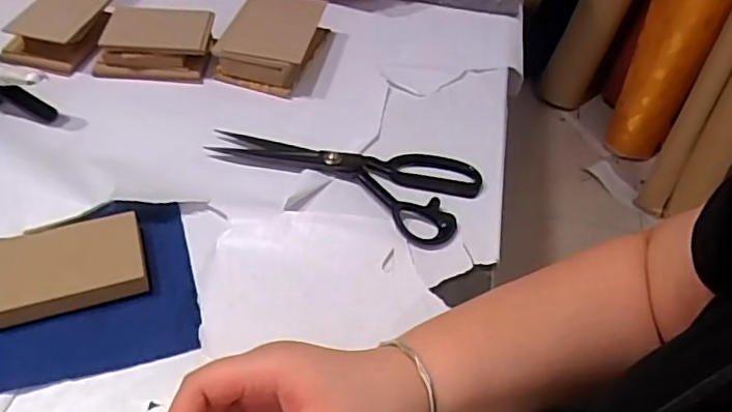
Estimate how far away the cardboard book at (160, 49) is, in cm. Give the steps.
Edge pixels: (98, 40), (210, 47)
Actual size across the view ≈ 11.6 cm
Size in the image = √((210 - 98)² + (47 - 40)²) = 112 px
Focal length ≈ 590 px
Depth = focal length × actual size / size in the image = 590 × 11.6 / 112 = 61.1 cm
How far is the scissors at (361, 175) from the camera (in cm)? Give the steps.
Edge pixels: (216, 129), (453, 236)
Actual size across the view ≈ 23.5 cm
Size in the image = √((453 - 216)² + (236 - 129)²) = 260 px
Depth = focal length × actual size / size in the image = 590 × 23.5 / 260 = 53.3 cm
